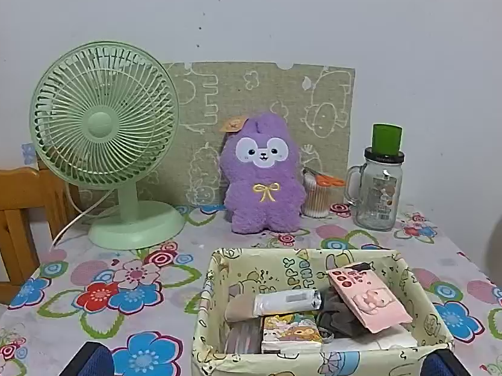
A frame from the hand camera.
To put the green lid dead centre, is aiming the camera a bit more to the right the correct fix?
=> yes
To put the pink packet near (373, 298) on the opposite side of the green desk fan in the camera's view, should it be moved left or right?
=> left
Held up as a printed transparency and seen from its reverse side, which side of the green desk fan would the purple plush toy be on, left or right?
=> left
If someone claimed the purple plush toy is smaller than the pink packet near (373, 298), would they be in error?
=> yes
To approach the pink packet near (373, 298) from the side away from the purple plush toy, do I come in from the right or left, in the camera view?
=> right
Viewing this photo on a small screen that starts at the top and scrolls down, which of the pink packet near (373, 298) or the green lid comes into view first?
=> the green lid
